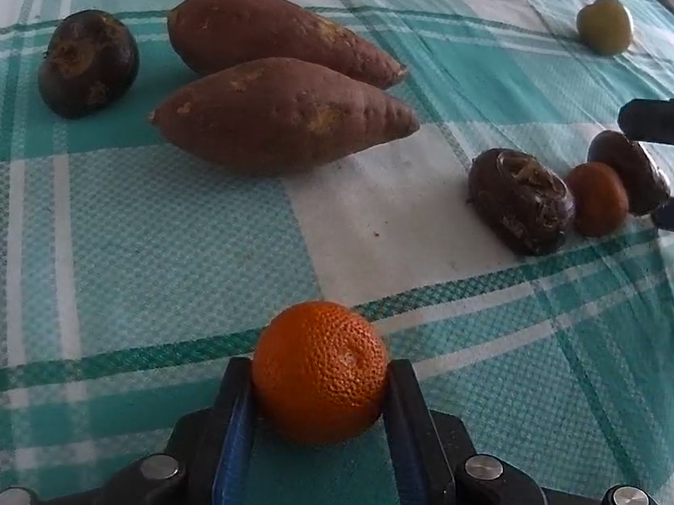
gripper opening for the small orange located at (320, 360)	0.030 m
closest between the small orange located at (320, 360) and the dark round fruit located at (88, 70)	The small orange
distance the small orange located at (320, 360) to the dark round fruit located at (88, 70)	0.132 m
